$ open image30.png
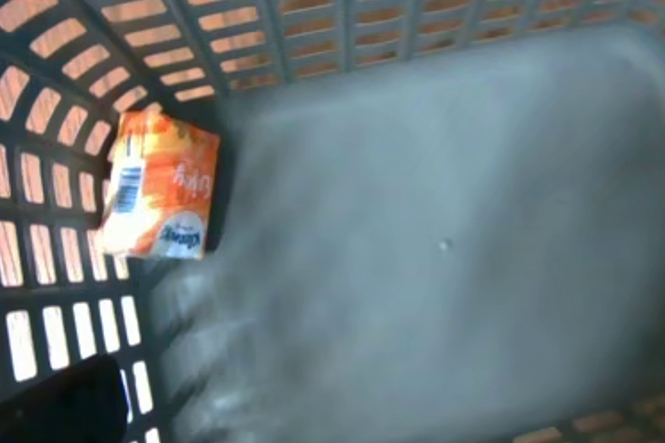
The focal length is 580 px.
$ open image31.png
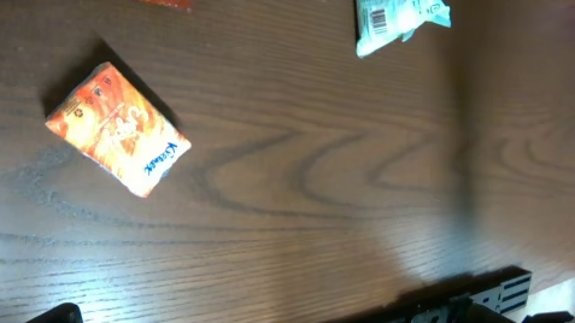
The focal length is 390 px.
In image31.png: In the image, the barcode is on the right.
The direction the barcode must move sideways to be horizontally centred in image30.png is right.
